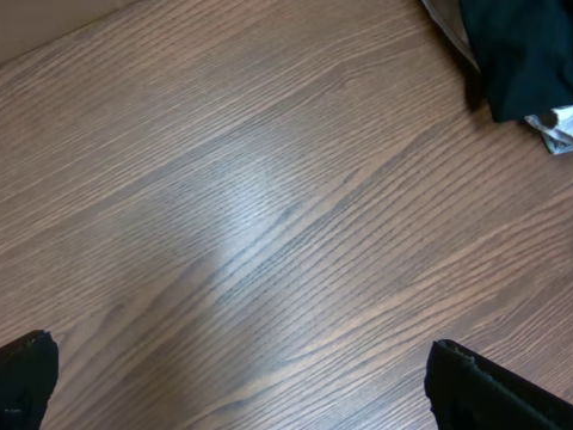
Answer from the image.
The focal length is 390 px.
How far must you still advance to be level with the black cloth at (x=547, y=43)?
Estimated 287 millimeters.

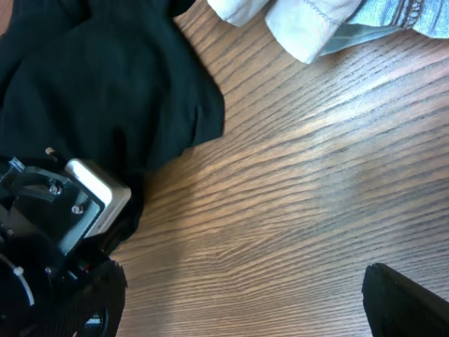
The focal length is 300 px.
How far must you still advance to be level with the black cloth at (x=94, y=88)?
Estimated 180 millimeters.

